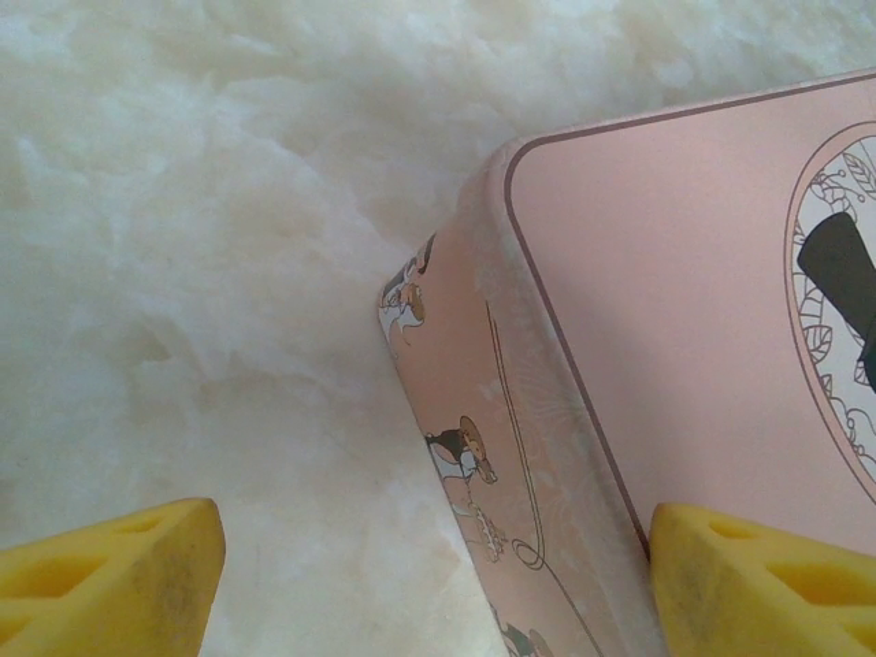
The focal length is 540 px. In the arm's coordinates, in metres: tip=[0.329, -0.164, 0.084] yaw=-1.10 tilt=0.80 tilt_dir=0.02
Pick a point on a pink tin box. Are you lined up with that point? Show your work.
Pink tin box: at (631, 329)
Where the gripper would land if lowered vertically: (333, 504)
Gap right in the picture ≈ 0.036 m
Gap up in the picture ≈ 0.037 m
Picture right, in the arm's axes = (cos(yaw), sin(yaw)) = (cos(-1.10), sin(-1.10)) = (0.454, -0.891)
Picture up, in the arm's axes = (-sin(yaw), cos(yaw)) = (0.891, 0.454)
Move = gap right · picture right + gap up · picture up = 0.036 · (0.454, -0.891) + 0.037 · (0.891, 0.454) = (0.049, -0.015) m
New position = tip + move = (0.329, -0.164) + (0.049, -0.015) = (0.378, -0.179) m
Distance to move = √(0.049² + (-0.015)²) = 0.051 m
Lined up (within 0.02 m)? 0.051 ≥ 0.02, so no
